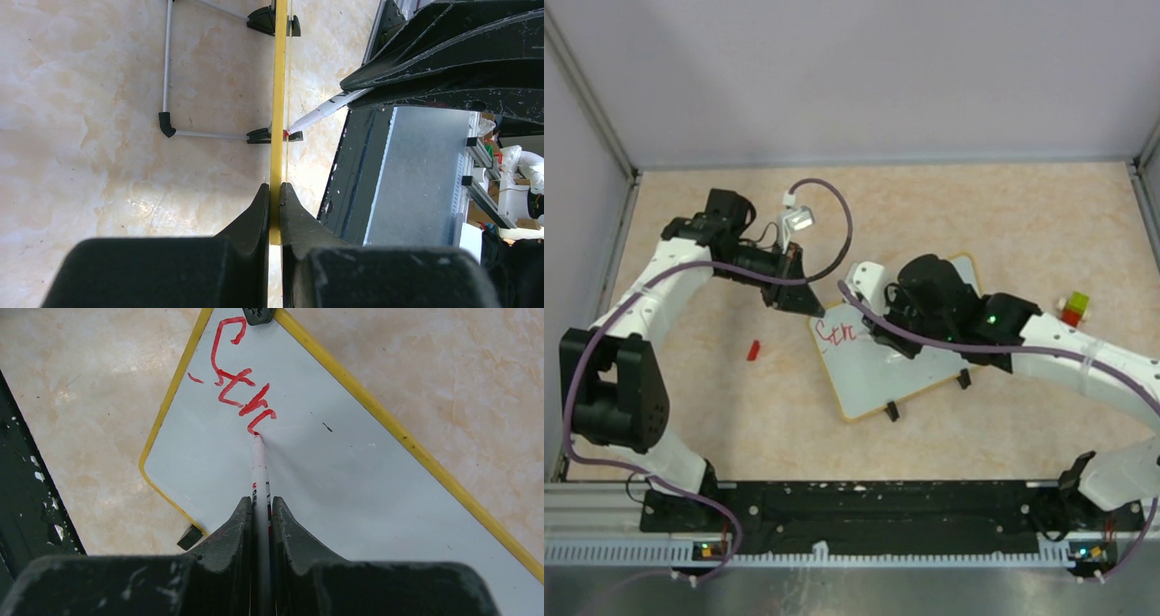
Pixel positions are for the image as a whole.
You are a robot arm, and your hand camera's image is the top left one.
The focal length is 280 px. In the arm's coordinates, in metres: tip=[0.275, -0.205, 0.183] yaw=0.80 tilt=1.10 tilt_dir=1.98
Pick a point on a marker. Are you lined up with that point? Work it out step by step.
Marker: pixel (321, 114)
Going straight down, the gripper lands at: (178, 185)
Error right in the picture ≈ 0.053 m
Error up in the picture ≈ 0.053 m
Picture right, in the arm's axes = (cos(yaw), sin(yaw)) = (cos(0.80), sin(0.80)) = (0.697, 0.717)
Picture up, in the arm's axes = (-sin(yaw), cos(yaw)) = (-0.717, 0.697)
Move = error right × picture right + error up × picture up = 0.053 × (0.697, 0.717) + 0.053 × (-0.717, 0.697) = (-0.001, 0.075) m
New position = tip + move = (0.275, -0.205) + (-0.001, 0.075) = (0.274, -0.130) m
Distance to move = √((-0.001)² + 0.075²) = 0.075 m
Lined up (within 0.02 m)? 0.075 ≥ 0.02, so no
